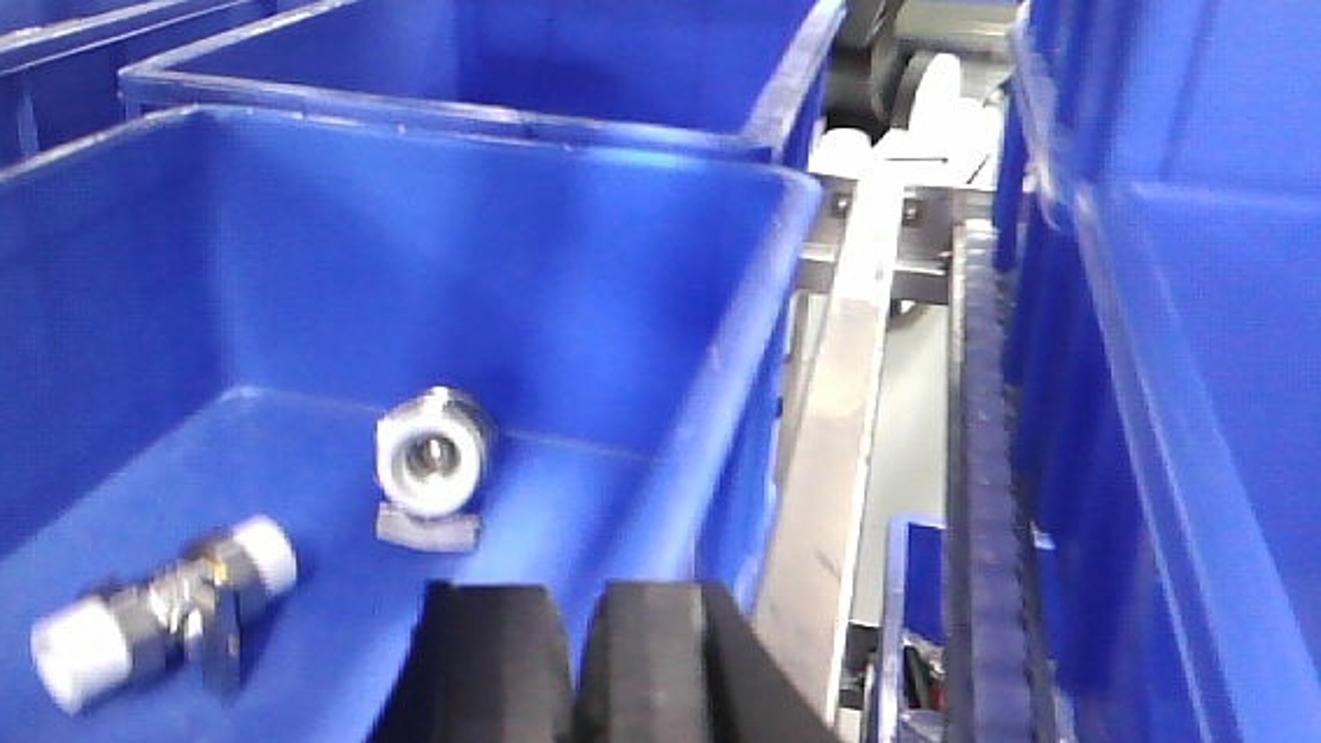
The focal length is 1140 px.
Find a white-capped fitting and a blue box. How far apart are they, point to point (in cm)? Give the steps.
White-capped fitting: pixel (80, 653), depth ≈ 41.1 cm
Blue box: pixel (143, 338), depth ≈ 55.4 cm
Difference in the image plane ≈ 11.9 cm
Depth difference = 55.4 − 41.1 = 14.3 cm
Straight-line distance = √(difference in the image plane² + depth difference²) = √(11.9² + 14.3²) = 18.6 cm
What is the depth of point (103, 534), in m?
0.513
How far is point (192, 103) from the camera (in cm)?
58.7
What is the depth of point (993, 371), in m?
0.697
